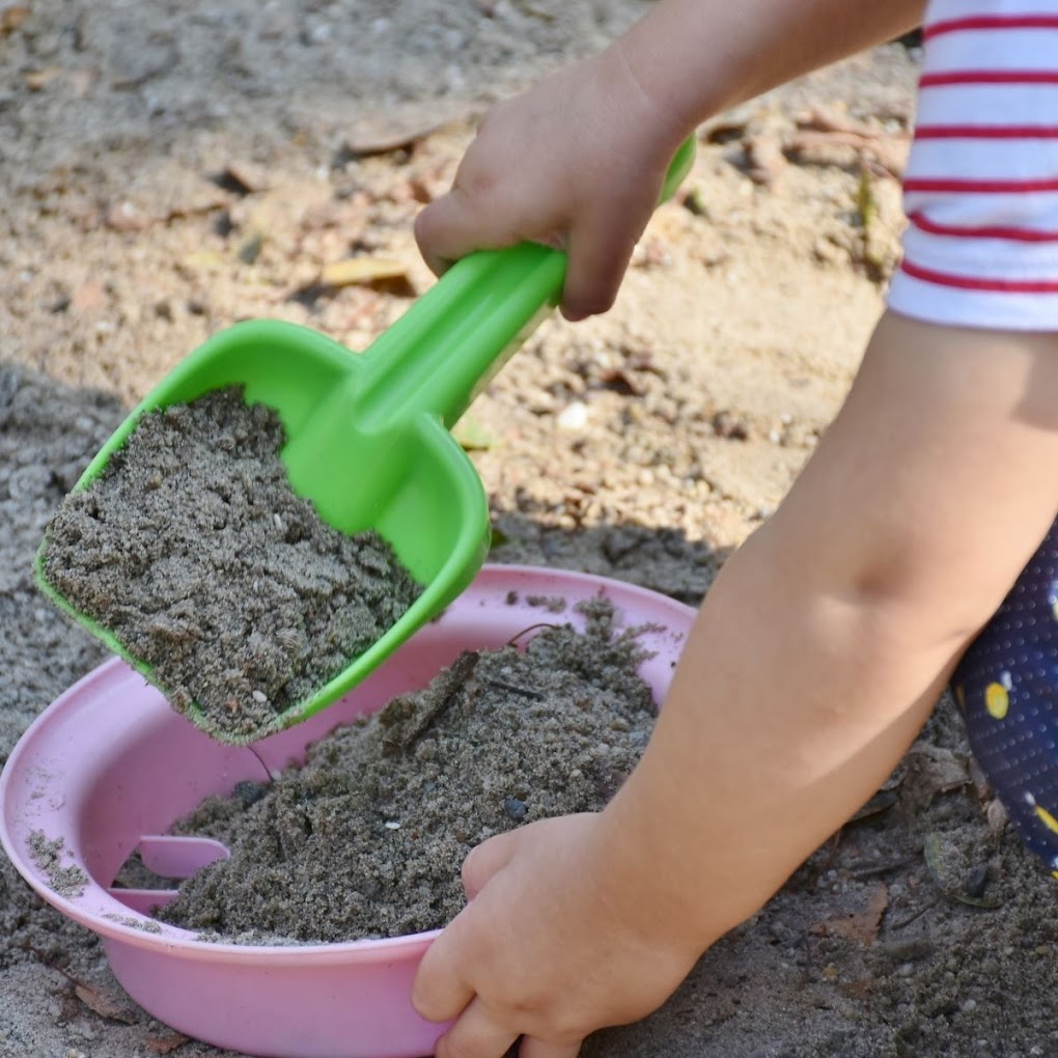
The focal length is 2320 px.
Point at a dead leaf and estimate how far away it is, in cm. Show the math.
Pixel: (399, 128)
Endpoints: (344, 145), (467, 107)
Size in pixels = √((467 - 344)² + (145 - 107)²) = 129 px
True size ≈ 4.8 cm
Depth = focal length · true size / size in pixels = 2320 · 4.8 / 129 = 86.3 cm
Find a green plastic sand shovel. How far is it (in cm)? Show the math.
Pixel: (379, 424)
Endpoints: (124, 657), (691, 139)
Size in pixels = √((691 - 124)² + (657 - 139)²) = 768 px
True size ≈ 19.2 cm
Depth = focal length · true size / size in pixels = 2320 · 19.2 / 768 = 58.0 cm
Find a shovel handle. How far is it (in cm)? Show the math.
Pixel: (472, 324)
Endpoints: (361, 419), (694, 143)
Size in pixels = √((694 - 361)² + (419 - 143)²) = 433 px
True size ≈ 10.8 cm
Depth = focal length · true size / size in pixels = 2320 · 10.8 / 433 = 57.9 cm
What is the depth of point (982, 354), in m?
0.419
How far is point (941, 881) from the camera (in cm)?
57.7
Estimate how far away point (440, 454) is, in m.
0.573
